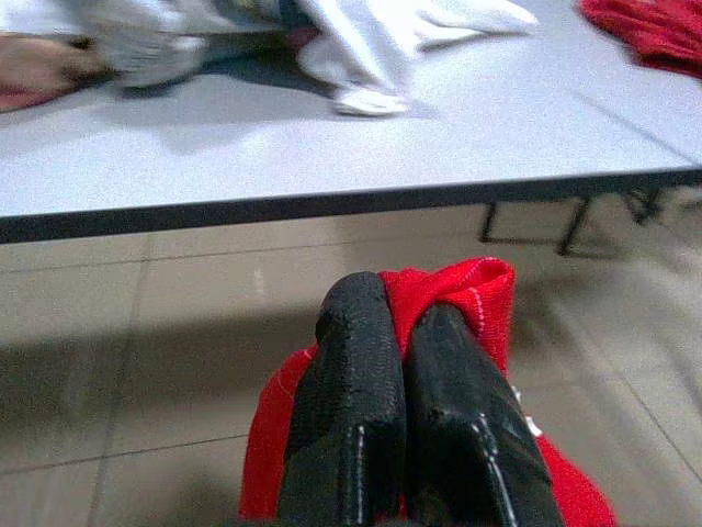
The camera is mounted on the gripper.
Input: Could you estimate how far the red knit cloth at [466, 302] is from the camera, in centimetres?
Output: Approximately 7.8 cm.
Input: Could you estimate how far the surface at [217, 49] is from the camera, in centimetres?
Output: Approximately 37.0 cm.
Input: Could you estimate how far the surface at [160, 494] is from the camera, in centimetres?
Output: Approximately 82.3 cm.
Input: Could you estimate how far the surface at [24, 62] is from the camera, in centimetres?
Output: Approximately 29.6 cm.
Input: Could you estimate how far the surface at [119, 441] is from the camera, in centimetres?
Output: Approximately 88.3 cm.
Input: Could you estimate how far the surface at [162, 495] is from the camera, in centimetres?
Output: Approximately 82.2 cm.
